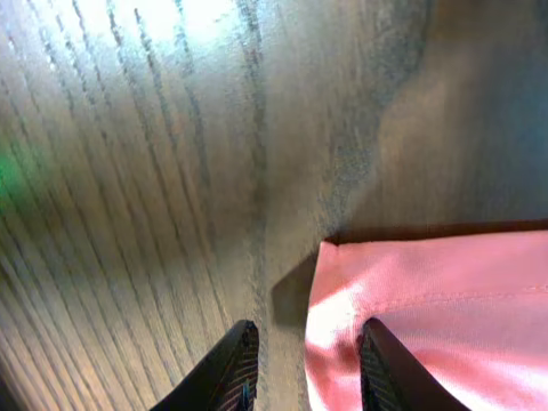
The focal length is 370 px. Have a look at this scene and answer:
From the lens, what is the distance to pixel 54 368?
0.441ft

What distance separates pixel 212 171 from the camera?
0.086 m

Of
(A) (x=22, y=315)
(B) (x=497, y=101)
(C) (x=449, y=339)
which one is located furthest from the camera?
(A) (x=22, y=315)

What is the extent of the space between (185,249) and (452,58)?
75 mm

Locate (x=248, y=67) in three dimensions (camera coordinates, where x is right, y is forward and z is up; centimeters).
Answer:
(-0.5, 7.4, 2.7)

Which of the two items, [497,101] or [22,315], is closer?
[497,101]

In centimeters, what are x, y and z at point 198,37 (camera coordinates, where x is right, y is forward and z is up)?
(-1.5, 7.3, 3.3)

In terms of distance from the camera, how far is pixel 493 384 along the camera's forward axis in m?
0.094

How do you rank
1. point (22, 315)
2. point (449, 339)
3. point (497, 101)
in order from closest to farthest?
point (497, 101) → point (449, 339) → point (22, 315)

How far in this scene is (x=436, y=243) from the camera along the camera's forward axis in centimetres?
8.3

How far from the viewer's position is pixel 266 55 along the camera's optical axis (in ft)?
0.237

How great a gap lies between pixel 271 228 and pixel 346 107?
3.4 centimetres

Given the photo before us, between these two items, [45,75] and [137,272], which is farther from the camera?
[137,272]

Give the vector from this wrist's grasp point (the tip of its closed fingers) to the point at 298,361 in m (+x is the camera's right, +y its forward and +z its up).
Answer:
(0.001, 0.015, -0.013)

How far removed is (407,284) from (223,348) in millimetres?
45

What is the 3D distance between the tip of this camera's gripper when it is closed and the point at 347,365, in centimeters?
1.8

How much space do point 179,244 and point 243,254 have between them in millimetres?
17

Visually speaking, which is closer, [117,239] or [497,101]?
[497,101]

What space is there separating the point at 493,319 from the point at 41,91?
0.117 meters

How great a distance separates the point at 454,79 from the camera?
6.7 cm

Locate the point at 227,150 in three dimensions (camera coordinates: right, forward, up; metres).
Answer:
(-0.010, 0.083, 0.012)

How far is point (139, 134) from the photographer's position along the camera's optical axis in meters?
0.086

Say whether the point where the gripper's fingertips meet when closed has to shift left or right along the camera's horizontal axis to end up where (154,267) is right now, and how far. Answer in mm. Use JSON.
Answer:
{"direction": "left", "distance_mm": 38}

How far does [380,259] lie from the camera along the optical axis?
0.087 meters

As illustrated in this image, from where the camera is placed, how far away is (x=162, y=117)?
0.083 meters

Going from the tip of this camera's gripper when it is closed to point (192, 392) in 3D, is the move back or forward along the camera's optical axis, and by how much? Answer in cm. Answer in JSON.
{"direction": "back", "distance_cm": 3.4}
